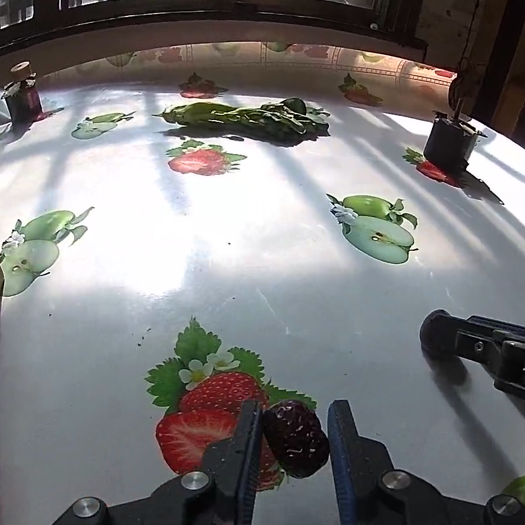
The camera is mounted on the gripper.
### Claim one: the small jar located at column 24, row 96 sits left of the wrinkled dark red fruit located at column 296, row 447. Claim two: the small jar located at column 24, row 96 sits right of the wrinkled dark red fruit located at column 296, row 447. Which claim is false, the second claim or the first claim?
the second claim

### Suppose a detector swapped the horizontal pixel positions of the wrinkled dark red fruit located at column 296, row 447 and the small jar located at column 24, row 96, with x growing rightward. Would the x-value it gives the wrinkled dark red fruit located at column 296, row 447 be too small or too large?
too small

### Would it be accurate to say the wrinkled dark red fruit located at column 296, row 447 is farther from the camera than the small jar located at column 24, row 96?
no

